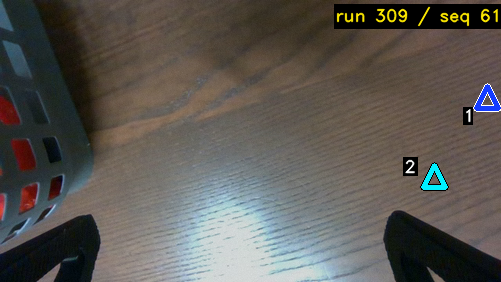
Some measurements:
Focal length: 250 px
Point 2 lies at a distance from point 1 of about 0.070m.
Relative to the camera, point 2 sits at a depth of 0.200m.
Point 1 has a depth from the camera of 0.190m.
